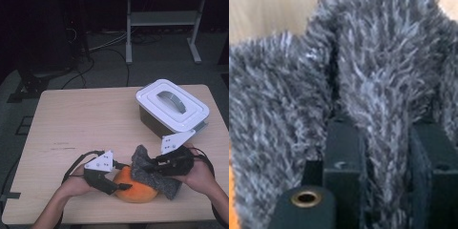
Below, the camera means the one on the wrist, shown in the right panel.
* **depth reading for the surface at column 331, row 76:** 8.9 centimeters.
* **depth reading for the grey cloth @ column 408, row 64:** 8.4 centimeters.
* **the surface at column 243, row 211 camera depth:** 9.6 centimeters.
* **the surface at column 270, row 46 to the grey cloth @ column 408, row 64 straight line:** 3.3 centimeters.
